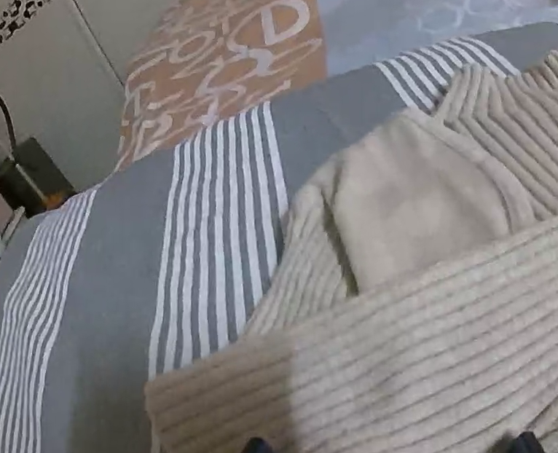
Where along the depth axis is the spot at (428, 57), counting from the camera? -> 32.4 centimetres
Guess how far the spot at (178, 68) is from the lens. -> 114.4 centimetres
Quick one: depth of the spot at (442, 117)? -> 24.0 centimetres
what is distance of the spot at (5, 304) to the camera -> 34.2 centimetres
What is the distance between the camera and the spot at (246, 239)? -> 24.5 centimetres
